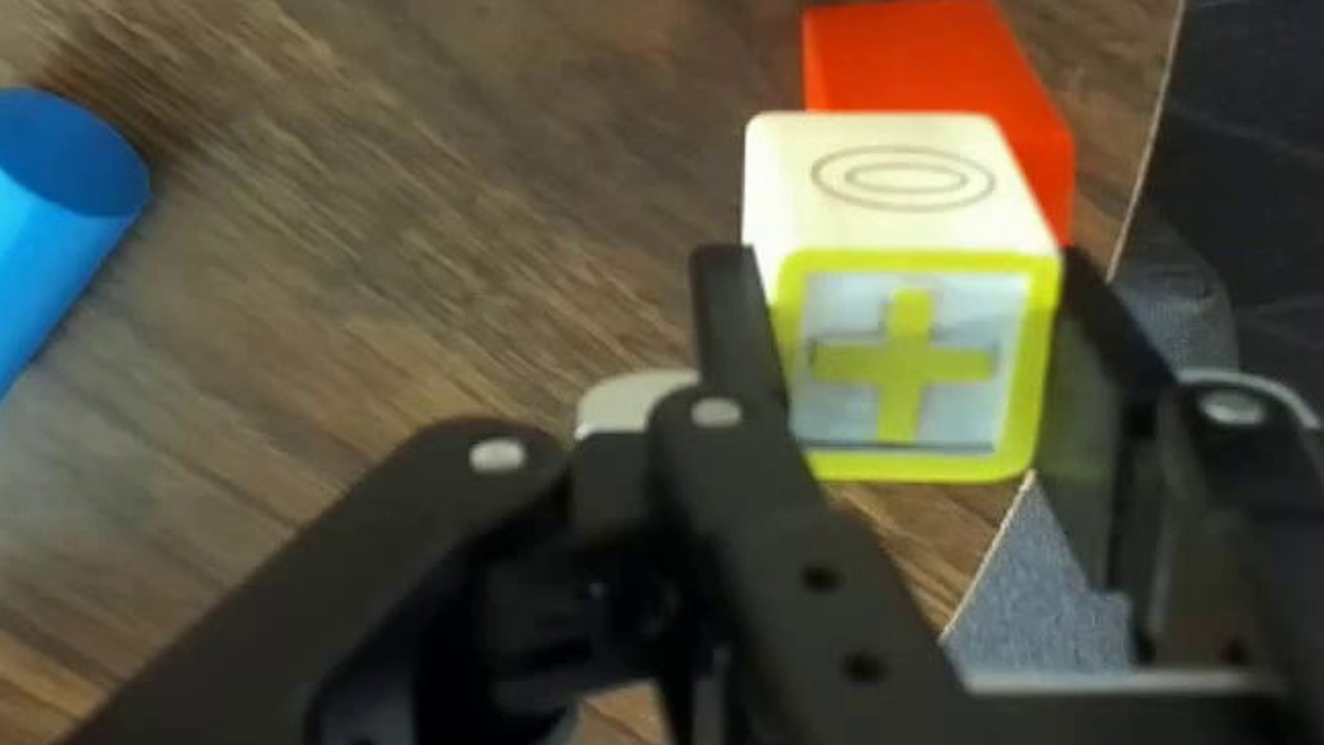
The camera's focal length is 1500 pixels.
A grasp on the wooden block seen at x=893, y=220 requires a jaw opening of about 2.9 cm.
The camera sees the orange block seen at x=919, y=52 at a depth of 21.5 cm.
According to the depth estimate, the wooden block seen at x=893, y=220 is 15.4 cm from the camera.
